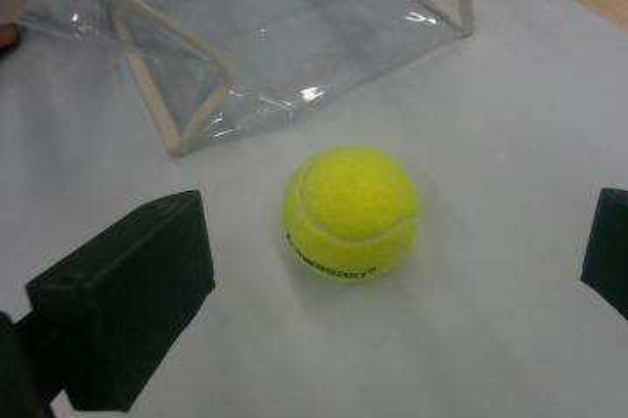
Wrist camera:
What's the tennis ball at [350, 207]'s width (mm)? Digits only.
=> 61
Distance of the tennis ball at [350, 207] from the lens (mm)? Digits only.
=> 160
